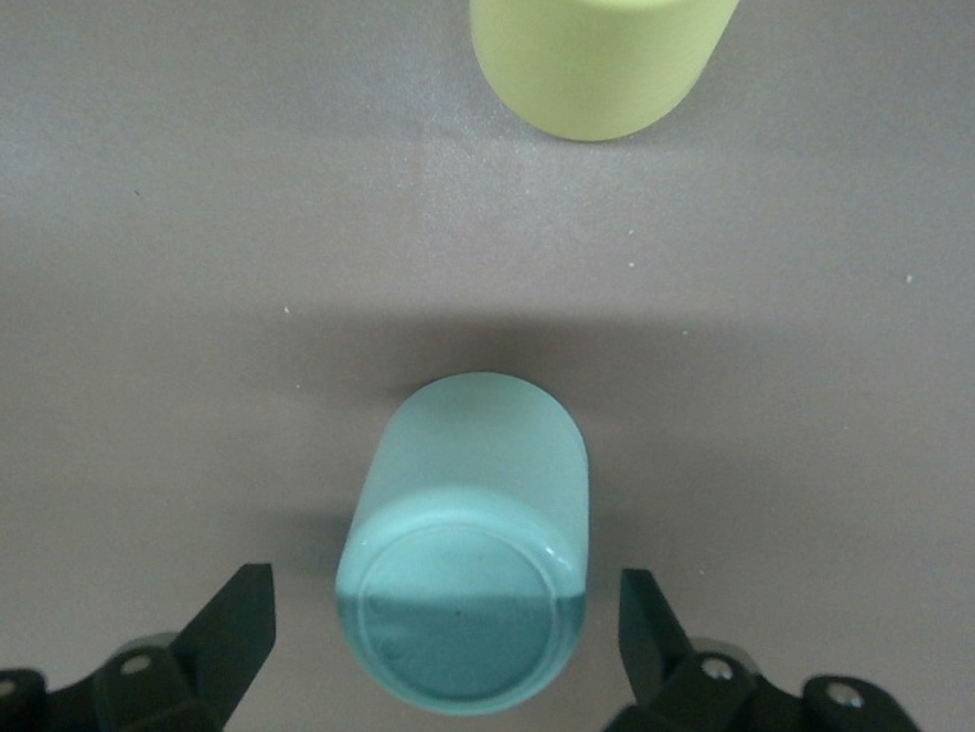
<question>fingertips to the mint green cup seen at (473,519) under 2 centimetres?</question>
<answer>No.</answer>
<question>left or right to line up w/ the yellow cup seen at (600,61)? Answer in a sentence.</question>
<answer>To center on the yellow cup seen at (600,61), the arm must translate right.</answer>
